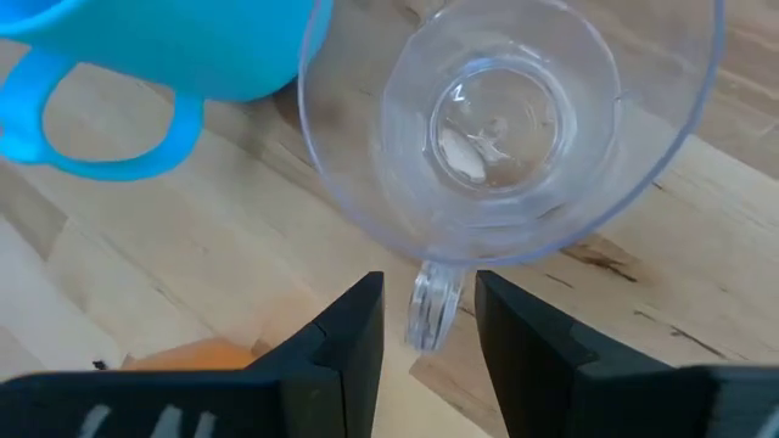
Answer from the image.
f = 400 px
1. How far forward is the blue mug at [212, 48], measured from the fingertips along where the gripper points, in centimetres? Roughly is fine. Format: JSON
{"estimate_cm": 3}
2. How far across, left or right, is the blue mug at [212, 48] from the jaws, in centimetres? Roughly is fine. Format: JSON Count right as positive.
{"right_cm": -7}
